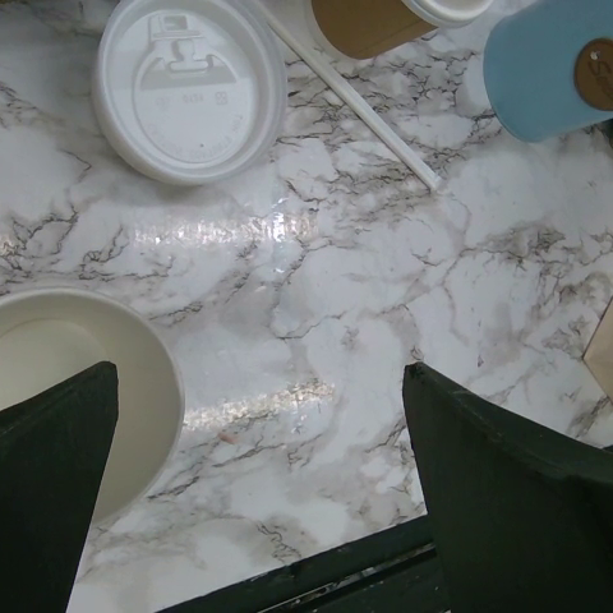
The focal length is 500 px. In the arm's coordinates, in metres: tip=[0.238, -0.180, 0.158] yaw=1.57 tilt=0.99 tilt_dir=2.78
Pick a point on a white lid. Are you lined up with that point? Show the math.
White lid: at (189, 95)
Spot straight below the gripper: (145, 351)
Error right in the image ~ 0.010 m
Error up in the image ~ 0.129 m
Image right, in the arm's axes = (cos(yaw), sin(yaw)) = (cos(1.57), sin(1.57)) = (0.001, 1.000)
Image up, in the arm's axes = (-sin(yaw), cos(yaw)) = (-1.000, 0.001)
Move = error right * image right + error up * image up = 0.010 * (0.001, 1.000) + 0.129 * (-1.000, 0.001) = (-0.129, 0.010) m
Target = tip + move = (0.238, -0.180) + (-0.129, 0.010) = (0.109, -0.170) m
Length of the move = sqrt((-0.129)**2 + 0.010**2) = 0.129 m
Lined up (within 0.02 m)? 0.129 >= 0.02, so no
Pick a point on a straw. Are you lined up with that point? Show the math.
Straw: at (310, 56)
Spot straight below the gripper: (145, 351)
Error right in the image ~ 0.101 m
Error up in the image ~ 0.187 m
Image right, in the arm's axes = (cos(yaw), sin(yaw)) = (cos(1.57), sin(1.57)) = (0.001, 1.000)
Image up, in the arm's axes = (-sin(yaw), cos(yaw)) = (-1.000, 0.001)
Move = error right * image right + error up * image up = 0.101 * (0.001, 1.000) + 0.187 * (-1.000, 0.001) = (-0.187, 0.101) m
Target = tip + move = (0.238, -0.180) + (-0.187, 0.101) = (0.051, -0.079) m
Length of the move = sqrt((-0.187)**2 + 0.101**2) = 0.213 m
Lined up (within 0.02 m)? 0.213 >= 0.02, so no
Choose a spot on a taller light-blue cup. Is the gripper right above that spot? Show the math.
Taller light-blue cup: at (568, 64)
Spot straight below the gripper: (145, 351)
Error right in the image ~ 0.270 m
Error up in the image ~ 0.195 m
Image right, in the arm's axes = (cos(yaw), sin(yaw)) = (cos(1.57), sin(1.57)) = (0.001, 1.000)
Image up, in the arm's axes = (-sin(yaw), cos(yaw)) = (-1.000, 0.001)
Move = error right * image right + error up * image up = 0.270 * (0.001, 1.000) + 0.195 * (-1.000, 0.001) = (-0.195, 0.270) m
Target = tip + move = (0.238, -0.180) + (-0.195, 0.270) = (0.043, 0.090) m
Length of the move = sqrt((-0.195)**2 + 0.270**2) = 0.333 m
Lined up (within 0.02 m)? 0.333 >= 0.02, so no
